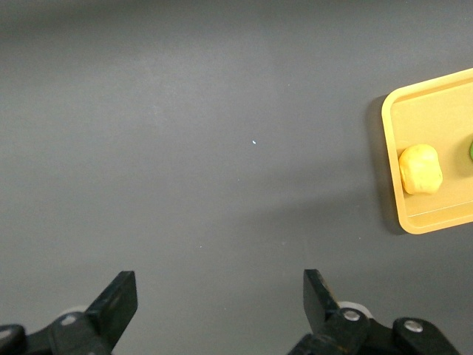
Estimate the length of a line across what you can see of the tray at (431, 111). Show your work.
Actual span: about 26.1 cm
Opposite edges: (425, 81), (449, 226)
Span in pixels = sqrt((449 - 425)^2 + (226 - 81)^2) = 147 px
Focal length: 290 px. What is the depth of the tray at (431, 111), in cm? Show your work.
Distance = focal length * actual span / span in pixels = 290 * 26.1 / 147 = 51.5 cm
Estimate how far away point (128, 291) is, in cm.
14.0
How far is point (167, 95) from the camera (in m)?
0.50
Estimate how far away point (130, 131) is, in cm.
51.1
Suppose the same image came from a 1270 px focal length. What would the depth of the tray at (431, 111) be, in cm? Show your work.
Distance = focal length * actual span / span in pixels = 1270 * 26.1 / 147 = 225.5 cm
